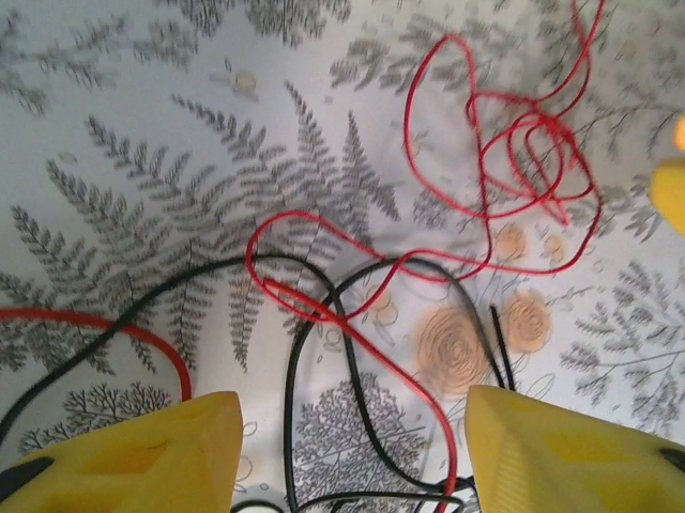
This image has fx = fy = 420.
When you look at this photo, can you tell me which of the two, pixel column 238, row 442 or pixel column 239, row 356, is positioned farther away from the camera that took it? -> Pixel column 239, row 356.
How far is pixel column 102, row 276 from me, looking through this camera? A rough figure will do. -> About 14 cm.
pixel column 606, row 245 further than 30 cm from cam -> No.
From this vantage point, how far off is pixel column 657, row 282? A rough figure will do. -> About 23 cm.
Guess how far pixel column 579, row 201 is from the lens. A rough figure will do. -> About 21 cm.
